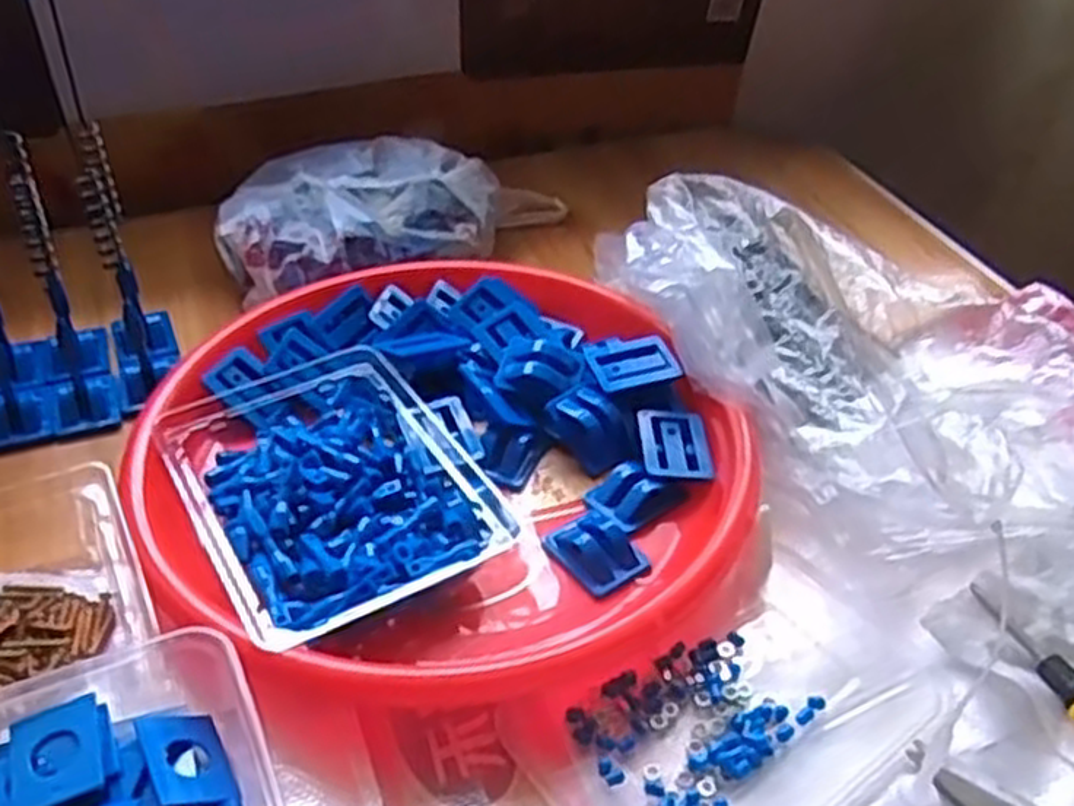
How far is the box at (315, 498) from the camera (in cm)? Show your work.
Endpoints: (202, 547), (453, 435)
True size ≈ 13.2 cm
Size in pixels = √((453 − 202)² + (547 − 435)²) = 275 px
Focal length ≈ 1010 px
Distance = focal length × true size / size in pixels = 1010 × 13.2 / 275 = 48.5 cm
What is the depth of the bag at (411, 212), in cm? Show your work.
Endpoints: (227, 269), (558, 198)
True size ≈ 22.4 cm
Size in pixels = √((558 − 227)² + (269 − 198)²) = 339 px
Distance = focal length × true size / size in pixels = 1010 × 22.4 / 339 = 66.7 cm
